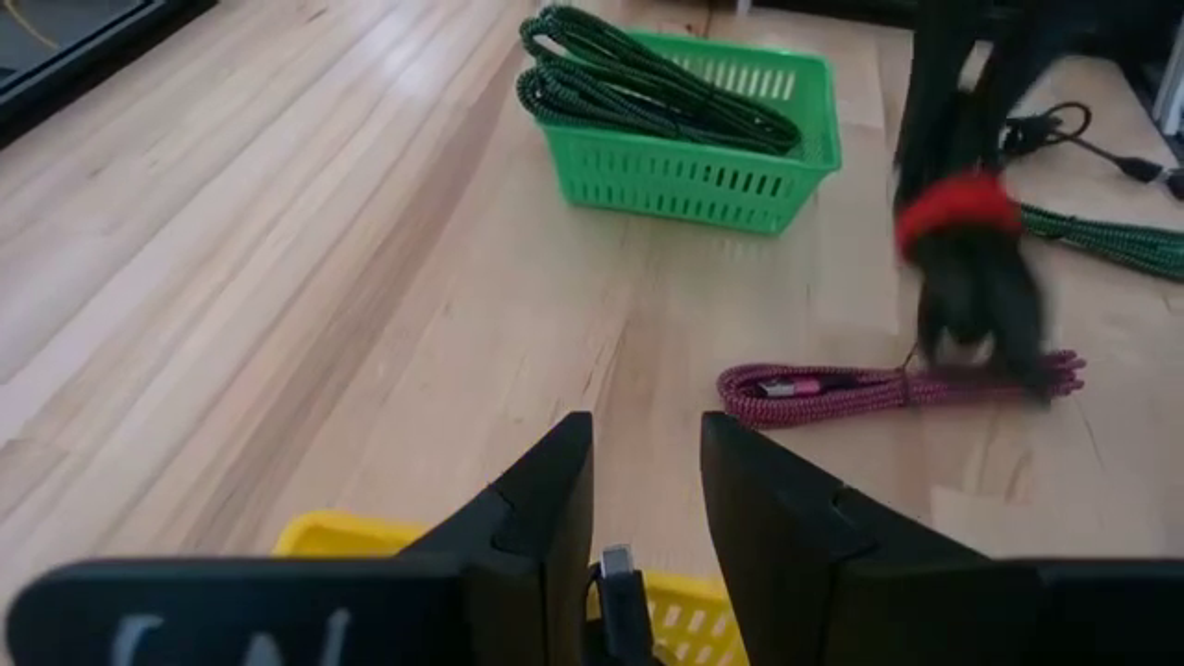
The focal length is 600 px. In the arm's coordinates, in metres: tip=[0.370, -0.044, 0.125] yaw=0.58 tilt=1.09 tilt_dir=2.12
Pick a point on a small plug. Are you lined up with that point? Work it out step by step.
Small plug: at (620, 583)
Going straight down, the gripper lands at: (619, 575)
Error right in the image ≈ 0.001 m
Error up in the image ≈ -0.002 m
Image right, in the arm's axes = (cos(yaw), sin(yaw)) = (cos(0.58), sin(0.58)) = (0.836, 0.548)
Image up, in the arm's axes = (-sin(yaw), cos(yaw)) = (-0.548, 0.836)
Move = error right × image right + error up × image up = 0.001 × (0.836, 0.548) + (-0.002) × (-0.548, 0.836) = (0.002, -0.001) m
New position = tip + move = (0.370, -0.044) + (0.002, -0.001) = (0.372, -0.045) m
Distance to move = √(0.002² + (-0.001)²) = 0.002 m
Lined up (within 0.02 m)? 0.002 < 0.02, so yes
